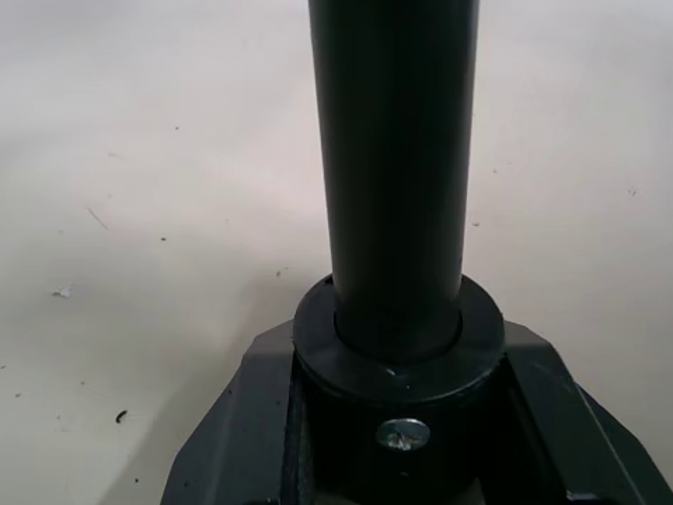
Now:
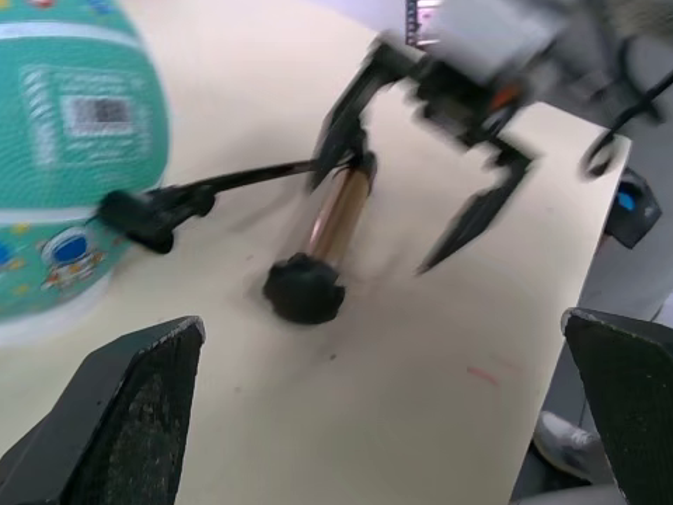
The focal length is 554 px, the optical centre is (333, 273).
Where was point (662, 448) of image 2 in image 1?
on the gripper
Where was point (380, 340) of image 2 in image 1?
out of view
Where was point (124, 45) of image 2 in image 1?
out of view
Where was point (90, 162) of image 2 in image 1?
out of view
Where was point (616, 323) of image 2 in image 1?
on the gripper
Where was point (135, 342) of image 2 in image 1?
on the gripper
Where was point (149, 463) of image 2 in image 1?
on the gripper
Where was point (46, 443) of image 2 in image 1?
on the gripper
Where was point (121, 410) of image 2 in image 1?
on the gripper
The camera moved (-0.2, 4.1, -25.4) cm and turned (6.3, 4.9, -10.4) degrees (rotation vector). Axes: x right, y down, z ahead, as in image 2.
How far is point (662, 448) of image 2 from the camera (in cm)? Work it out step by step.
In image 1: it moves with the camera, so can't triangulate
Depth by eye ≈ 7.4 cm
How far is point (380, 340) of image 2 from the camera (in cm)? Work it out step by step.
In image 1: out of view, so can't triangulate
Depth by eye ≈ 30.8 cm
